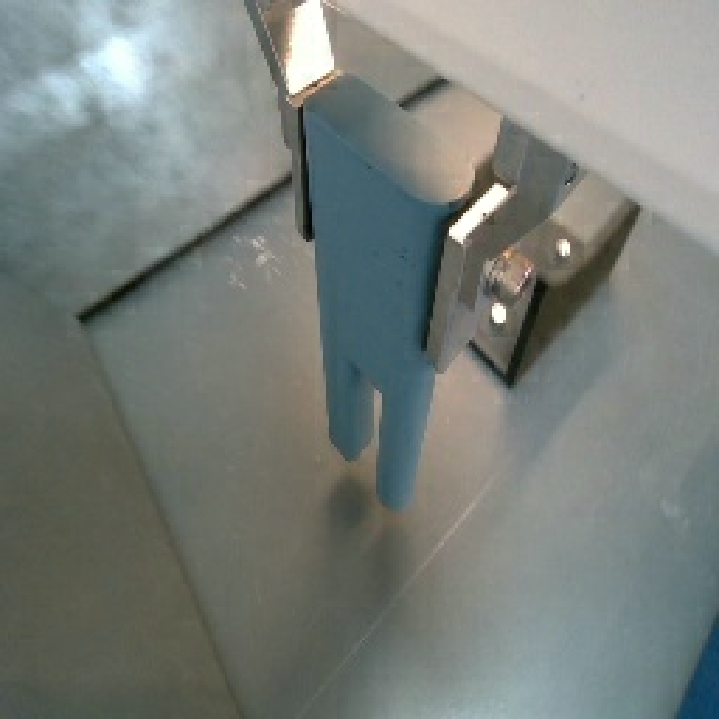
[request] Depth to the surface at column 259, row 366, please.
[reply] 11.8 inches.
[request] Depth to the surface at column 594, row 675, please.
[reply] 8.4 inches.
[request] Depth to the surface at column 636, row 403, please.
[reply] 11.0 inches.
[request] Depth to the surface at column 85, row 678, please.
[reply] 6.7 inches.
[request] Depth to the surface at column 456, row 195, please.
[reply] 4.2 inches.
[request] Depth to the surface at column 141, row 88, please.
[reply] 12.8 inches.
